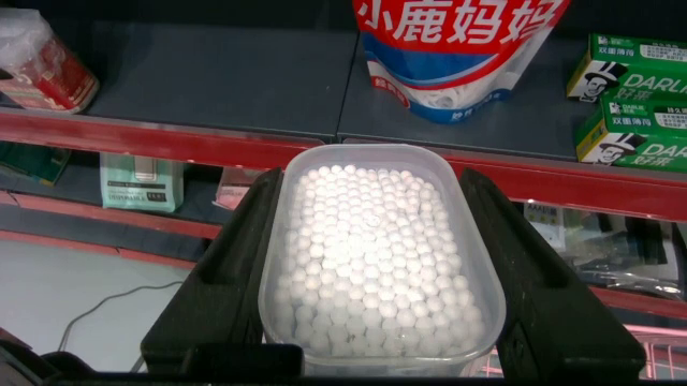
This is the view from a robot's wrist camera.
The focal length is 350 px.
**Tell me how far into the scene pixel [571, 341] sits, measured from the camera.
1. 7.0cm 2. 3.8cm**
1.

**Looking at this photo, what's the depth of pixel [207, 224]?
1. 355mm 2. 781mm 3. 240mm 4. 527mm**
2.

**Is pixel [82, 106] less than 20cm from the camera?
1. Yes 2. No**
2.

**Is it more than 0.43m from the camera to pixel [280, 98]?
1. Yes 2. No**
2.

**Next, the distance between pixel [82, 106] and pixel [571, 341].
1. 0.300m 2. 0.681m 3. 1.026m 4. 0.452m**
4.

